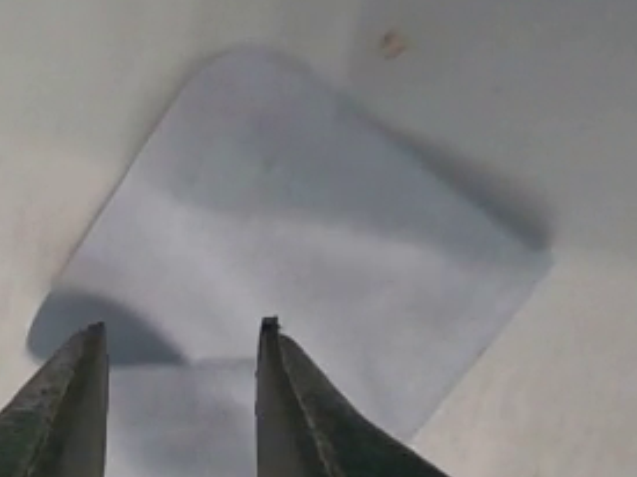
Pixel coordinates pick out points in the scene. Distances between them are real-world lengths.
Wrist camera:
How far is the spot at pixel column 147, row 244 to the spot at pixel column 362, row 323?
4.2 centimeters
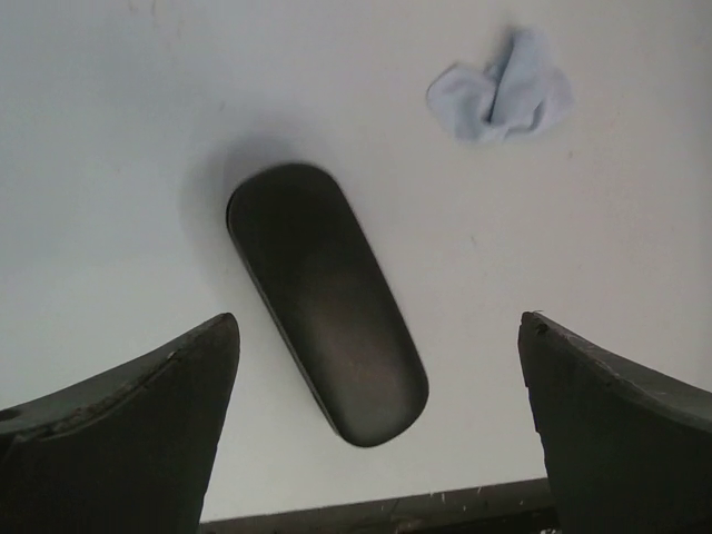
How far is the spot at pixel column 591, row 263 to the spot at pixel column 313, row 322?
24.7 centimeters
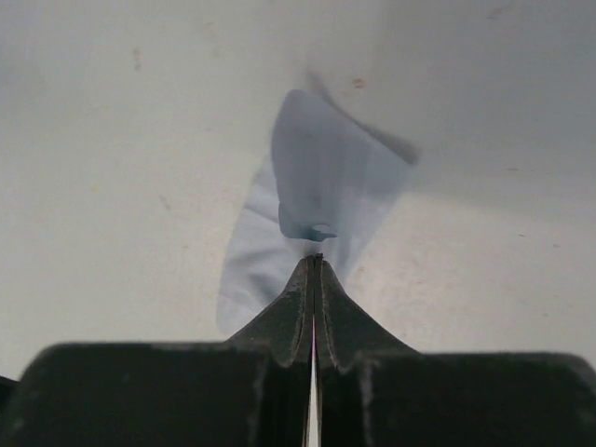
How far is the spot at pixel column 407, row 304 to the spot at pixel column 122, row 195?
16.0 centimeters
